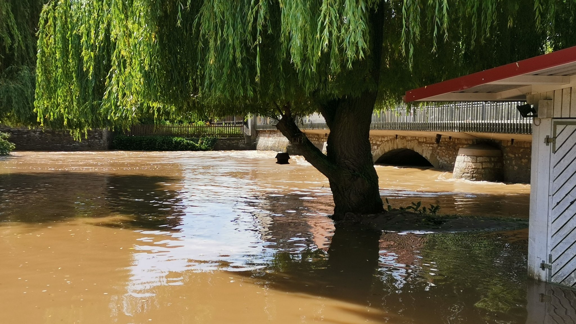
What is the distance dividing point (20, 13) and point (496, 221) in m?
12.2

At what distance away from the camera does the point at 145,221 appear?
9875 millimetres

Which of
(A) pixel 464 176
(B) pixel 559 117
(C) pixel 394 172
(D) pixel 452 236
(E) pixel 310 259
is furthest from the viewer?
(C) pixel 394 172

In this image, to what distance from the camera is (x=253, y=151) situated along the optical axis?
1287 inches

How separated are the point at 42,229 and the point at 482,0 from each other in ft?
25.1

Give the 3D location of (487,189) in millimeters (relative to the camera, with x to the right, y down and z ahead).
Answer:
(5487, 769, 14648)

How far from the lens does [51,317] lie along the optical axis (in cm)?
496

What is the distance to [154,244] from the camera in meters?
7.88

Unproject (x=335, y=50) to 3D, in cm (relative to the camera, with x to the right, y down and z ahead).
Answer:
(53, -125, 596)

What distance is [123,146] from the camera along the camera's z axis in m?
35.5

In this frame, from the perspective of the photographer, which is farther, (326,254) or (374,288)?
(326,254)

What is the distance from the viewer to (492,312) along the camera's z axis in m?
4.98

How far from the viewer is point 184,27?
24.9 feet

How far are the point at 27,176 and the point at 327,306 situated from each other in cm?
1570

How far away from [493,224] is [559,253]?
12.5ft

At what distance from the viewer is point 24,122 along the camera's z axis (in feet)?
44.2

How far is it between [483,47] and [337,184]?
3.38 meters

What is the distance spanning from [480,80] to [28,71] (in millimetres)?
11410

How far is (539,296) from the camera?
17.6 feet

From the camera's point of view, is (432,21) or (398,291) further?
(432,21)

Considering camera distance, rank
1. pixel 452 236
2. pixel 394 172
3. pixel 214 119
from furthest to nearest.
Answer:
pixel 394 172
pixel 214 119
pixel 452 236

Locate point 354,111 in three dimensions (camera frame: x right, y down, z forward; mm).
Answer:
(1127, -857, 8992)
